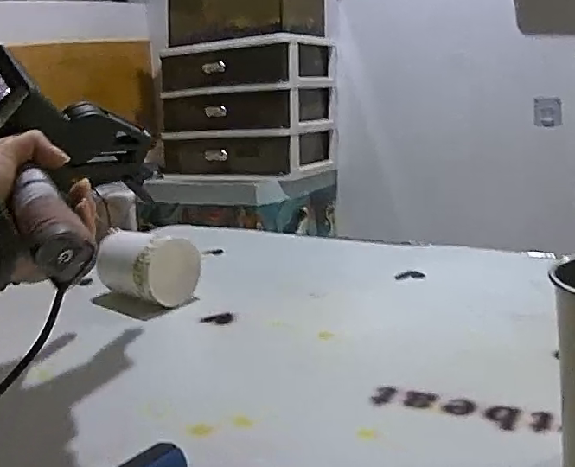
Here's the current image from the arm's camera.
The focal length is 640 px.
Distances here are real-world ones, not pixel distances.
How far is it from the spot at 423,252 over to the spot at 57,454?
46.2 cm

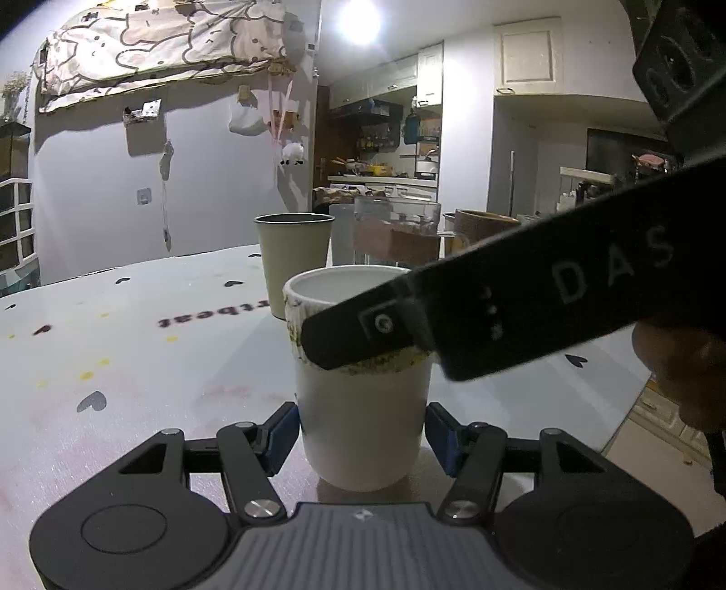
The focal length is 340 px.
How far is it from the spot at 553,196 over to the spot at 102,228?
240.5 cm

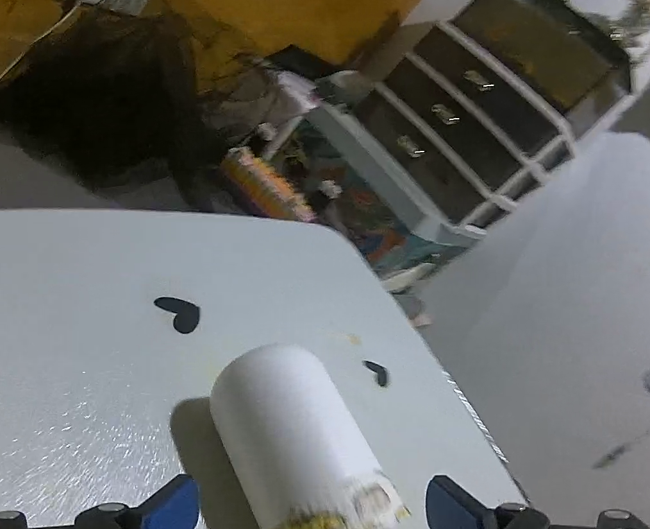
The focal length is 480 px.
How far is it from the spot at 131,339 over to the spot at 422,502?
21.8 cm

